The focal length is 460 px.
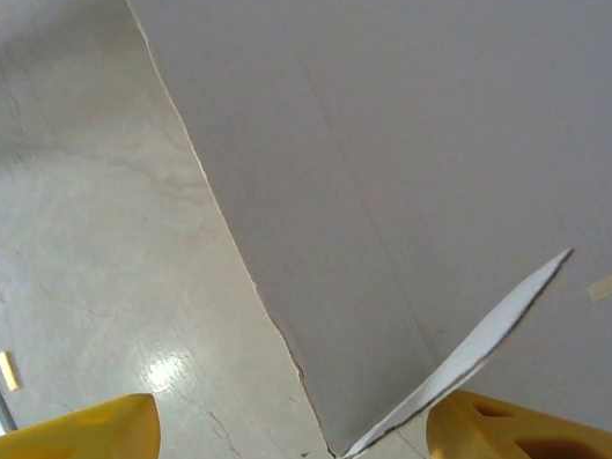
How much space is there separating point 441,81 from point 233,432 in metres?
0.172

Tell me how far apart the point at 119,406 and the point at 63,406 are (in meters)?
0.159

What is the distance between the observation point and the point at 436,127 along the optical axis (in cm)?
19.1

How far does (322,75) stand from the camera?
20.2cm

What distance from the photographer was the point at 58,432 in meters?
0.071

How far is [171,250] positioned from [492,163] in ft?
0.467

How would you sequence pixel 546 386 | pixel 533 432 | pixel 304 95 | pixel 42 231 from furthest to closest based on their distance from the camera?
1. pixel 42 231
2. pixel 304 95
3. pixel 546 386
4. pixel 533 432

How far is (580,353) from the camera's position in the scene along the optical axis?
0.552 feet

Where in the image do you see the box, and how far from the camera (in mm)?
(405, 199), 189 mm

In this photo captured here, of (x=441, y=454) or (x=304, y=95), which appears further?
(x=304, y=95)

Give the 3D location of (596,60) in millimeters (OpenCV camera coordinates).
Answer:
(112, -65, 182)

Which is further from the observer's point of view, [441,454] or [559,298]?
[559,298]

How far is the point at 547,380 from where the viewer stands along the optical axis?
0.554 ft

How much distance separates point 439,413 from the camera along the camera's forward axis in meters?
0.086

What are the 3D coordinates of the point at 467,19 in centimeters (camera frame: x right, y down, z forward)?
(6.7, -8.8, 19.5)

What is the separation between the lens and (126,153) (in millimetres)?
220

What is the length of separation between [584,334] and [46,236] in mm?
242

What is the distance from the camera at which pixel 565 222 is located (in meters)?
0.176
